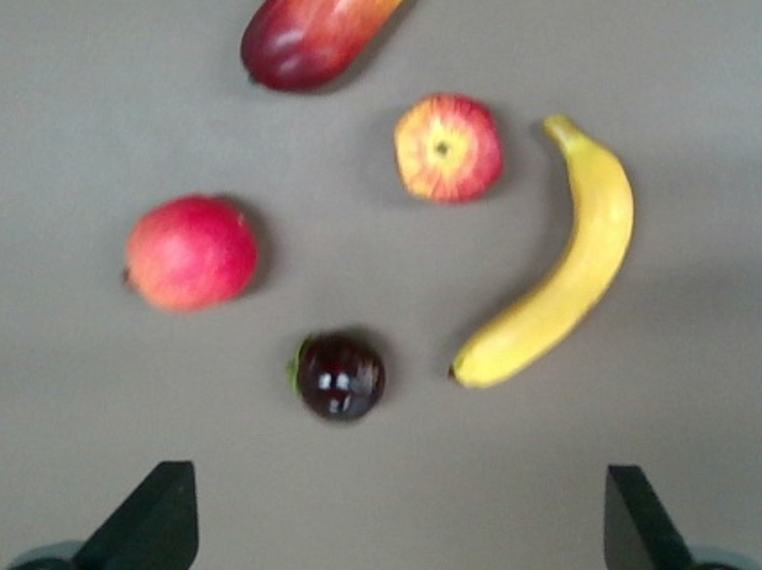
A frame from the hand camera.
Which way should the banana slide to reach the nearer side edge of the photo, left or right? Answer: right
Turn the image a quarter turn anticlockwise: which of the banana or the apple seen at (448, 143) is then nearer the left-hand edge? Answer: the apple
